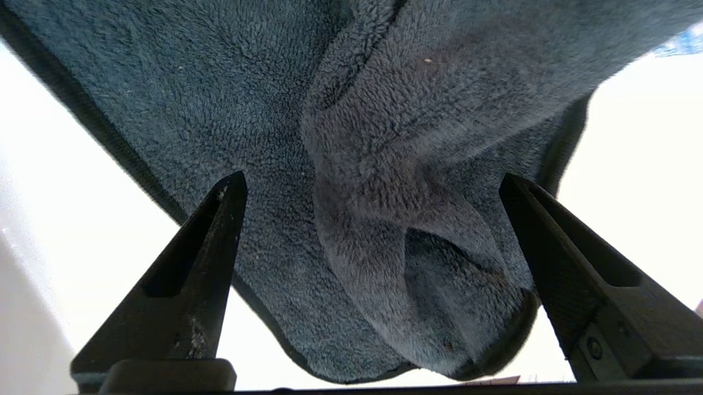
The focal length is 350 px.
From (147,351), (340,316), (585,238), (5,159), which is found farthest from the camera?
(340,316)

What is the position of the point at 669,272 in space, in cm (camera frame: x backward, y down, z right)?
(-19.6, 4.2, 17.7)

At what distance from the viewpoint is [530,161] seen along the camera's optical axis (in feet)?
0.44

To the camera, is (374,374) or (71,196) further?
(374,374)

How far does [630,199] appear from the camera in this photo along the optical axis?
16.4cm

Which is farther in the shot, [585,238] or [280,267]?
[280,267]

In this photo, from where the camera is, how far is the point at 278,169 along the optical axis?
0.490 ft

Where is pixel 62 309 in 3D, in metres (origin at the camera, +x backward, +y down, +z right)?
(-0.172, 0.054, -0.143)

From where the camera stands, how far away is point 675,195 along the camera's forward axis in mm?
165

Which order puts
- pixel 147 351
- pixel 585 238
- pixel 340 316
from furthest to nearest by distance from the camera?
pixel 340 316, pixel 585 238, pixel 147 351

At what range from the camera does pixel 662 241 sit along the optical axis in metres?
0.18

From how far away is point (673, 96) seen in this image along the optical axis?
138 mm

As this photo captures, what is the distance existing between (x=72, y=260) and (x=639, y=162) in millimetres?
256

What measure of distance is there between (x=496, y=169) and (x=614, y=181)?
0.07m

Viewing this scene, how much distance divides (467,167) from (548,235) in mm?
48

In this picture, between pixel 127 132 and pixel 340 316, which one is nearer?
pixel 127 132

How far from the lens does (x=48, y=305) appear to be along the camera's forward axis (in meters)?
0.17

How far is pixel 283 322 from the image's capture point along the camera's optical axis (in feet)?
0.63

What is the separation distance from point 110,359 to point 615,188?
0.632 ft

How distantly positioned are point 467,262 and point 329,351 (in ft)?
0.34

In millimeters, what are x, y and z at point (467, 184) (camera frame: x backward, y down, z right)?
(-137, -6, 44)

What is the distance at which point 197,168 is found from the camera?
0.480ft
